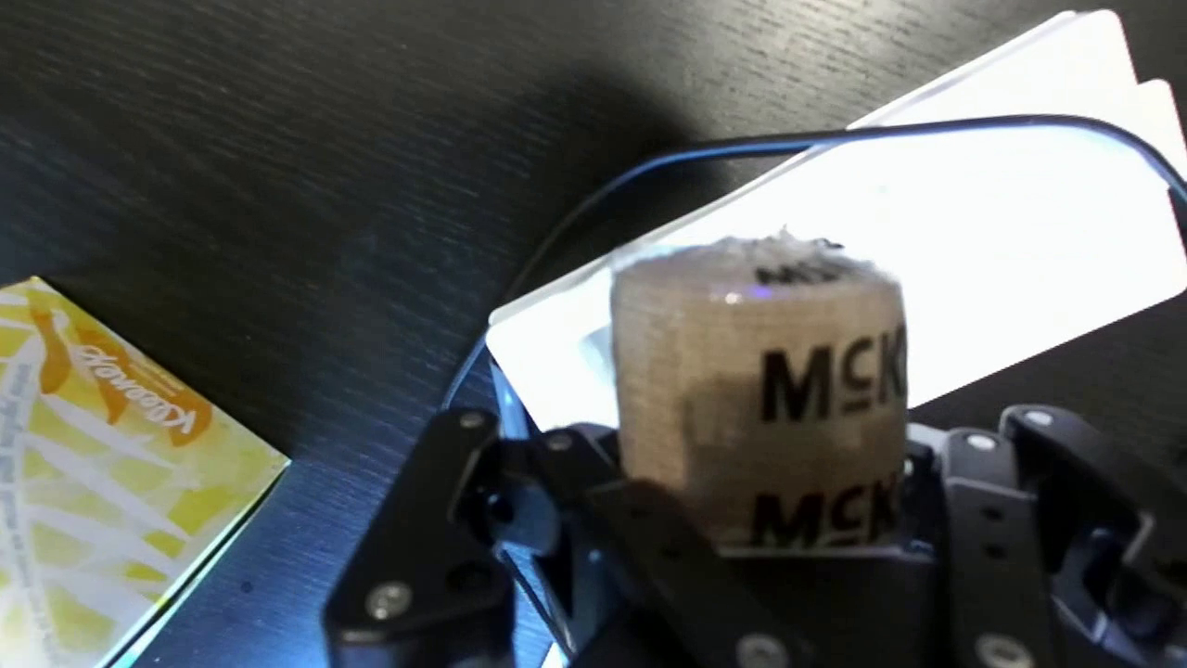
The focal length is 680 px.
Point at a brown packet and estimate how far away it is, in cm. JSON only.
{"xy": [742, 390], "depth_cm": 10.9}
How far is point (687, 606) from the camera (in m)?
0.075
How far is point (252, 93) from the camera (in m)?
0.225
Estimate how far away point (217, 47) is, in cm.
22.1
